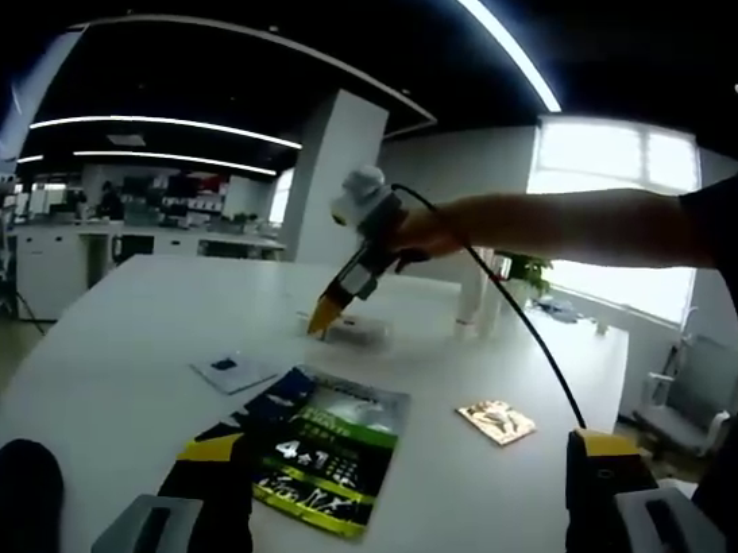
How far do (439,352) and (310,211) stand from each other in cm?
263.1

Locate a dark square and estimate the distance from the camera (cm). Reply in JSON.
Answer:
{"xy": [232, 370], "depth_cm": 23.7}

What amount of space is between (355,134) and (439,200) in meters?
1.190

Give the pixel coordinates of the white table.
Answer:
[122, 332]

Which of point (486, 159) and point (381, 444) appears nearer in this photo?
point (381, 444)

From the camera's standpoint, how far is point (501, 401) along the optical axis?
0.868 feet

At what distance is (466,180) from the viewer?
2801 mm

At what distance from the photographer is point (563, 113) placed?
199.0 centimetres

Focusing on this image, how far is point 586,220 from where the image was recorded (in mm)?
214

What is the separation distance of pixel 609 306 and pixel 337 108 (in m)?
3.168

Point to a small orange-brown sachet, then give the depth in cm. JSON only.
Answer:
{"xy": [497, 420], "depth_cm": 22.0}

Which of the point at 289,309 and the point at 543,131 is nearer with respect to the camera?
the point at 289,309

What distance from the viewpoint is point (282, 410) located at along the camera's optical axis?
191 mm

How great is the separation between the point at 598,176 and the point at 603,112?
2.346 ft

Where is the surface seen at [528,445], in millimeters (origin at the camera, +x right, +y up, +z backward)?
(132, -141, -182)

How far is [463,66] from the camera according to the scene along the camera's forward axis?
210.5 cm

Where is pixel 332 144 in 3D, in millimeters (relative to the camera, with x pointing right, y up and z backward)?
(-409, 1380, -2765)

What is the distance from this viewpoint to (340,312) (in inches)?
12.65

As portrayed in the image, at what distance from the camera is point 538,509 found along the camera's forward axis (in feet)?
0.360

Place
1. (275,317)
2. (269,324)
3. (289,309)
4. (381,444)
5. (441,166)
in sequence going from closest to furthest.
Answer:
1. (381,444)
2. (269,324)
3. (275,317)
4. (289,309)
5. (441,166)
